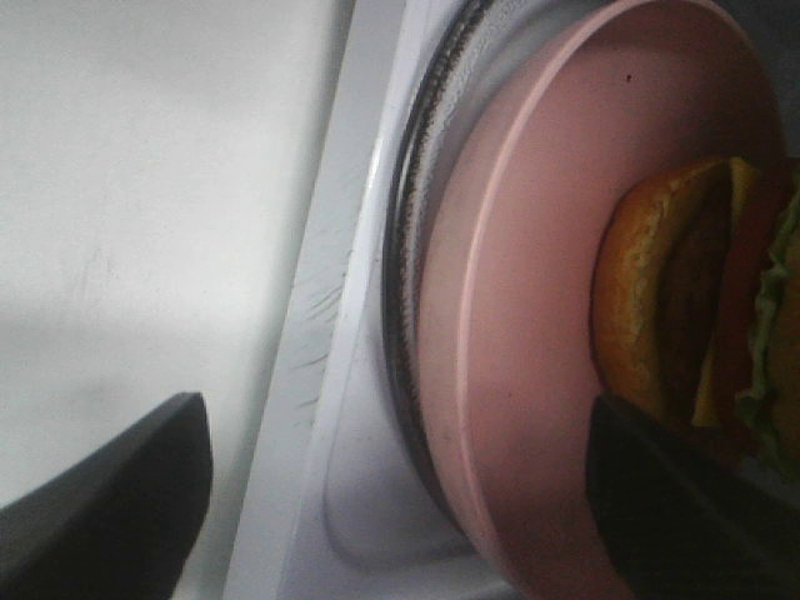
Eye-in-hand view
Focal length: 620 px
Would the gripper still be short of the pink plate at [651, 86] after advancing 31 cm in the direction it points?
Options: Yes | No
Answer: No
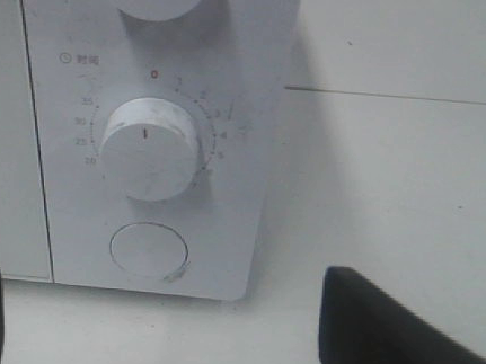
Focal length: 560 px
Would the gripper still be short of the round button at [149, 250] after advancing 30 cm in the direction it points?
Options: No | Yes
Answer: No
